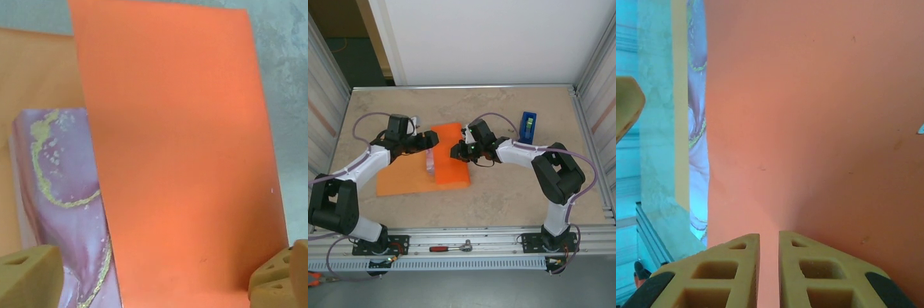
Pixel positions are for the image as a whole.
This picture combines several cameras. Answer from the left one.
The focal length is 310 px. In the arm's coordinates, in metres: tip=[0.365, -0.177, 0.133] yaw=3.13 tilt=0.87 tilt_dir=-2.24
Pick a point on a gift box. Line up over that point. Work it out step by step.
Gift box: pixel (61, 193)
Spot straight below the gripper: (111, 243)
Error right in the image ≈ -0.023 m
Error up in the image ≈ 0.021 m
Image right, in the arm's axes = (cos(yaw), sin(yaw)) = (cos(3.13), sin(3.13)) = (-1.000, 0.012)
Image up, in the arm's axes = (-sin(yaw), cos(yaw)) = (-0.012, -1.000)
Move = error right * image right + error up * image up = -0.023 * (-1.000, 0.012) + 0.021 * (-0.012, -1.000) = (0.023, -0.021) m
Goal = tip + move = (0.365, -0.177) + (0.023, -0.021) = (0.388, -0.198) m
Length of the move = sqrt(0.023^2 + (-0.021)^2) = 0.031 m
Lined up to begin with (within 0.02 m)? 0.031 >= 0.02, so no
